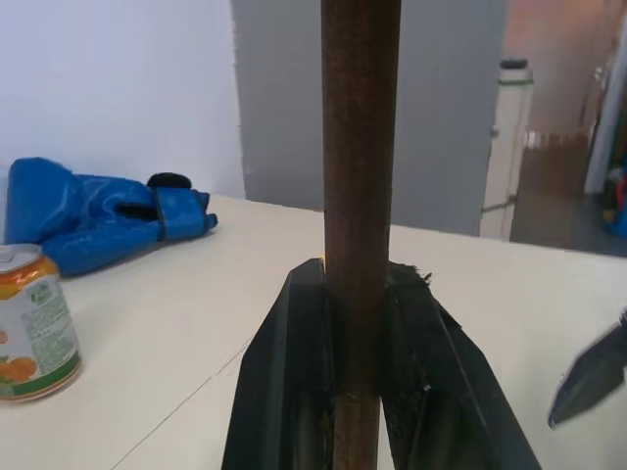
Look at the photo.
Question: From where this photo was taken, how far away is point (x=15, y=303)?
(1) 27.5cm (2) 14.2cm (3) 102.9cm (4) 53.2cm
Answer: 1

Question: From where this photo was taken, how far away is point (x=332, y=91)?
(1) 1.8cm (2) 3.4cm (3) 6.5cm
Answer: 3

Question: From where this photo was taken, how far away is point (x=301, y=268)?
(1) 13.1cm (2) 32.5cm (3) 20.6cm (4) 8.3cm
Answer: 4

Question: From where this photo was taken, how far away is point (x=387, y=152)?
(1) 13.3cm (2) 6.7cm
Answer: 2

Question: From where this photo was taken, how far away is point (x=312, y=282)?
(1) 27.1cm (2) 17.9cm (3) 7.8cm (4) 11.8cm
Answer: 3

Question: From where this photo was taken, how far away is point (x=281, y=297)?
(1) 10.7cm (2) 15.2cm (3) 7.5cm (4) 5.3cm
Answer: 3

